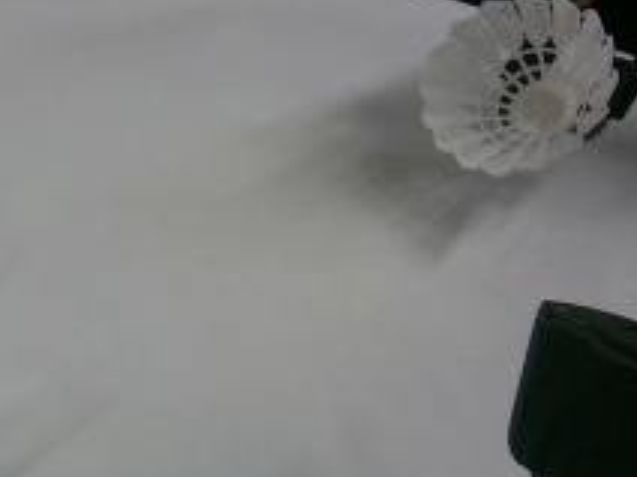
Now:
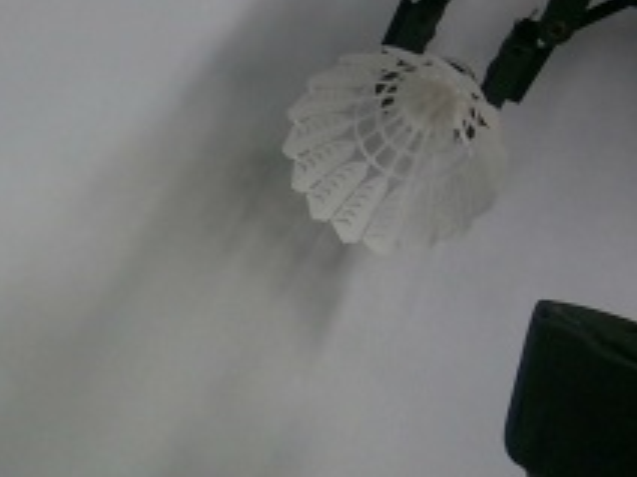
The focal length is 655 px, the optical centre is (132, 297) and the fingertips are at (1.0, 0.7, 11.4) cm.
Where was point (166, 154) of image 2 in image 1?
[304, 135]
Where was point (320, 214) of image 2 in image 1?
[444, 146]
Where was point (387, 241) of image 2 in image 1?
[503, 168]
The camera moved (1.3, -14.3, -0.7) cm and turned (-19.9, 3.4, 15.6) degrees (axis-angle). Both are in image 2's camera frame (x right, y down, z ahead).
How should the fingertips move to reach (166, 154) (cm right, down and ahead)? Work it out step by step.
In image 1: (304, 135)
Lens distortion: small
With the camera's turn undone = (304, 135) rotated by (19.9, -3.4, -15.6) degrees = (198, -180)
Shift in y = -180 - 154 = -334 px
Pixels from centre = -180 - 297 = -477 px
Depth = (focal length * move down - pixels from centre * move ahead) / shift = (655 * (-14.3) - (-477) * (-0.7)) / (-334) = (-9366.5 - 333.9) / (-334) = -9700.4 / (-334) = 29.0 cm
Right of the camera = (x - centre x) * depth / focal length = (166 - 132) * 29.0 / 655 = 1.5 cm
Down from the camera = (y - centre y) * depth / focal length = (154 - 297) * 29.0 / 655 = -6.3 cm
From the fingertips = (right, down, depth) - fingertips = (1.5, -6.3, 29.0) - (1.0, 0.7, 11.4) = (0.5, -7.0, 17.6) cm
Would closing now pinch that exact spot? no
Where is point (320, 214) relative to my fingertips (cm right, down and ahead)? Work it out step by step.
In image 1: (444, 146)
Lens distortion: small
With the camera's turn undone = (444, 146) rotated by (19.9, -3.4, -15.6) degrees = (356, -208)
Shift in y = -208 - 214 = -422 px
Pixels from centre = -208 - 297 = -505 px
Depth = (focal length * move down - pixels from centre * move ahead) / shift = (655 * (-14.3) - (-505) * (-0.7)) / (-422) = (-9366.5 - 353.5) / (-422) = -9720 / (-422) = 23.0 cm
Right of the camera = (x - centre x) * depth / focal length = (320 - 132) * 23.0 / 655 = 6.6 cm
Down from the camera = (y - centre y) * depth / focal length = (214 - 297) * 23.0 / 655 = -2.9 cm
From the fingertips = (right, down, depth) - fingertips = (6.6, -2.9, 23.0) - (1.0, 0.7, 11.4) = (5.6, -3.6, 11.6) cm
Would closing now pinch that exact spot? no
